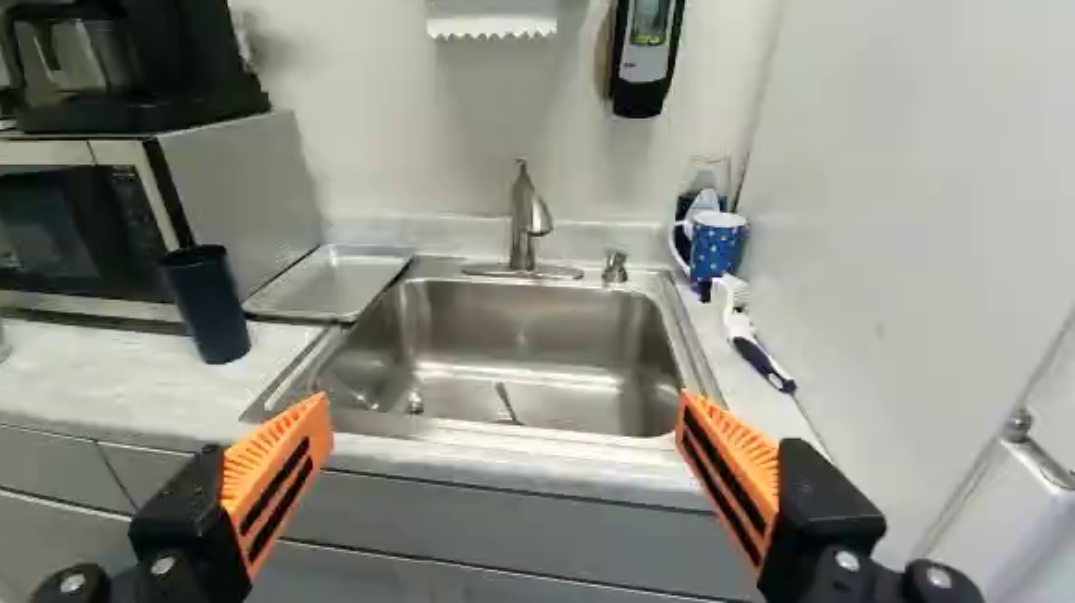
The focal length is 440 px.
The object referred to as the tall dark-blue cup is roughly 18.3 centimeters long.
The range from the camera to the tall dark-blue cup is 61.7 centimeters.
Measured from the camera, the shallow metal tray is 89.0 centimeters away.
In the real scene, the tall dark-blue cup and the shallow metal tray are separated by 28.4 centimeters, point to point.
